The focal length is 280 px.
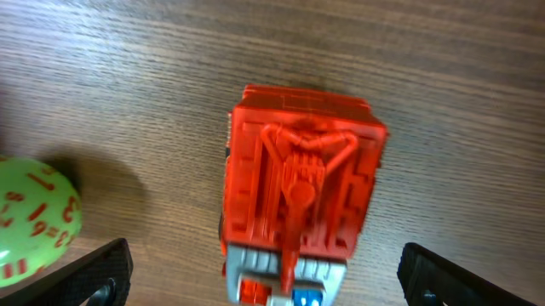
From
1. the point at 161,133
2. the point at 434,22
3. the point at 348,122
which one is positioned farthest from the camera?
the point at 161,133

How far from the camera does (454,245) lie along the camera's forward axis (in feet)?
0.530

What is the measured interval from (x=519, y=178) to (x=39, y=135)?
26.8 centimetres

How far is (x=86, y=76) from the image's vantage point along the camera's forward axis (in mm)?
145

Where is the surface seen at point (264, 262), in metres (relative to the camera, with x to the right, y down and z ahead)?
(-0.002, 0.037, 0.092)

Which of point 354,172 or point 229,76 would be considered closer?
point 354,172

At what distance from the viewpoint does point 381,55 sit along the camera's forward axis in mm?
131

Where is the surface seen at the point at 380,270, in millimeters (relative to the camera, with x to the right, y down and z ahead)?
(69, 74, 172)

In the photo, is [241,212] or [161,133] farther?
[161,133]

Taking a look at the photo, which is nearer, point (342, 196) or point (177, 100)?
point (342, 196)

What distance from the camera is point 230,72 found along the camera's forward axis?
0.139m

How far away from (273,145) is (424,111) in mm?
101

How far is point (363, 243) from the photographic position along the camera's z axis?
6.55 inches

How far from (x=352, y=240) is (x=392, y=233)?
0.090m

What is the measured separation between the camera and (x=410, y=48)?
12.9 centimetres

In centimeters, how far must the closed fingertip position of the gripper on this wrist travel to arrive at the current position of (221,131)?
7.6

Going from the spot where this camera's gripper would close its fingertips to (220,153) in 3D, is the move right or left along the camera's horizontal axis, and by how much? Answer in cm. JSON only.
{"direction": "left", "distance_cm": 2.7}

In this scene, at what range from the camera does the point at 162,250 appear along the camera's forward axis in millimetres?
180

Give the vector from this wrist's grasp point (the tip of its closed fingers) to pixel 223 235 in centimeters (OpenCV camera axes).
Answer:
(-1.6, -0.6, 0.2)

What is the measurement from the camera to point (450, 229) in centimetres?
15.8

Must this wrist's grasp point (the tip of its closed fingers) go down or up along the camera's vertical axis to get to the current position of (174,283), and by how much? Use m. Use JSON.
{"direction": "down", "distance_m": 0.056}

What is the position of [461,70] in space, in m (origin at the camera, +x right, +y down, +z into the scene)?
(0.091, -0.039, 0.130)

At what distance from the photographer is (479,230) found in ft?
0.515

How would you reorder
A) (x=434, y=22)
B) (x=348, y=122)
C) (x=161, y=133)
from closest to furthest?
(x=348, y=122), (x=434, y=22), (x=161, y=133)

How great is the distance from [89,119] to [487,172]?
218 mm

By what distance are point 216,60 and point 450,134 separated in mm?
125
